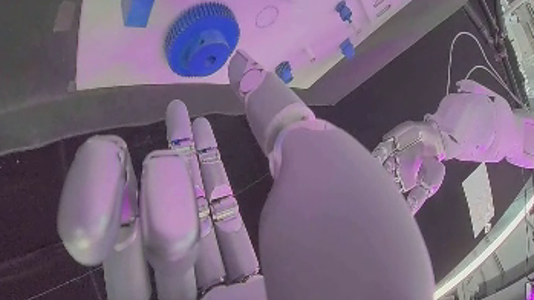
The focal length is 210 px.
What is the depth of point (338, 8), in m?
0.207
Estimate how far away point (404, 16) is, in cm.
32.0
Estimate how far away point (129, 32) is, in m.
0.110
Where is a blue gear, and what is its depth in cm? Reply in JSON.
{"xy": [199, 43], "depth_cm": 13.3}
